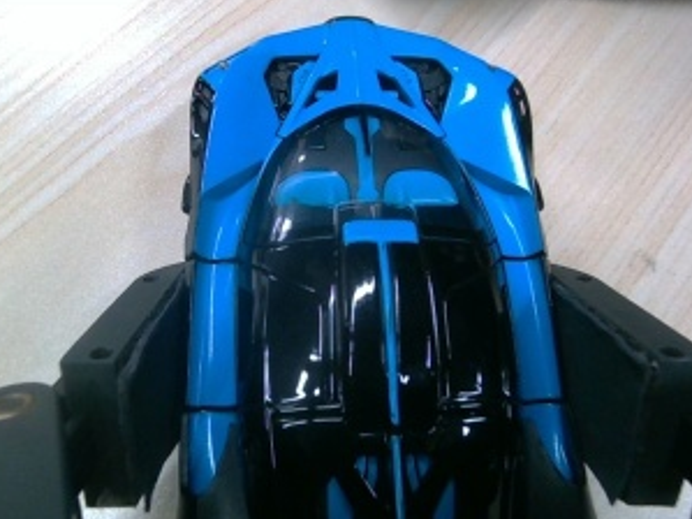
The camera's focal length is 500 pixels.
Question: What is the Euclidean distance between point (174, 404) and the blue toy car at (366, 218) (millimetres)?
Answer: approximately 41 millimetres

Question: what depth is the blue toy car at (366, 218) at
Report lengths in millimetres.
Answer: approximately 78 millimetres

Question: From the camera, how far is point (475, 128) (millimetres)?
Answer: approximately 89 millimetres

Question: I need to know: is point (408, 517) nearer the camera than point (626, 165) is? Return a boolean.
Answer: true

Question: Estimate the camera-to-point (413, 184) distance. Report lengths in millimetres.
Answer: approximately 85 millimetres

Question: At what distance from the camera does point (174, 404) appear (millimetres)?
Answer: approximately 75 millimetres

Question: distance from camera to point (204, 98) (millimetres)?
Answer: approximately 89 millimetres

